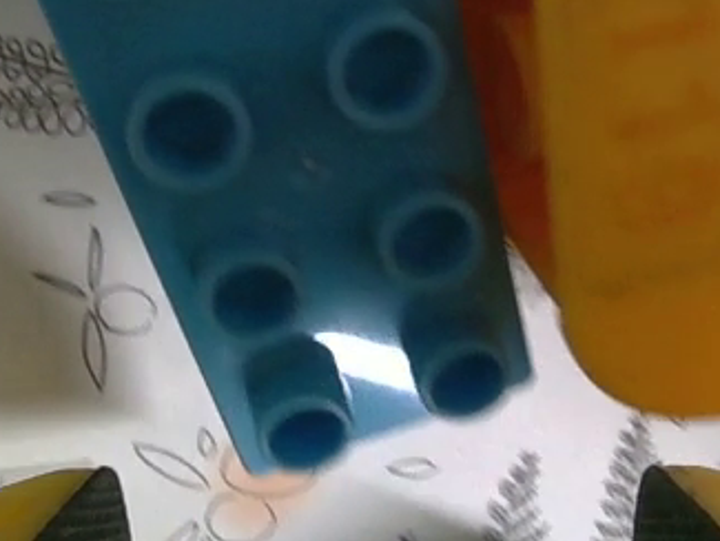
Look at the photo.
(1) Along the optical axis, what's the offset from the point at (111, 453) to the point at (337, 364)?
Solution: -27 mm
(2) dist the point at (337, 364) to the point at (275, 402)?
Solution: 7 mm
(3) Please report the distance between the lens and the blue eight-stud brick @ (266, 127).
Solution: 68 mm
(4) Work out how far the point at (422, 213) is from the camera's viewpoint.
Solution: 75 mm
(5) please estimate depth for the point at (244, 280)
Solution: 76 mm
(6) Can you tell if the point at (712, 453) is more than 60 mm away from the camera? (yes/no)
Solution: Yes
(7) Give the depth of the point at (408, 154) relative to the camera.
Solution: 72 mm
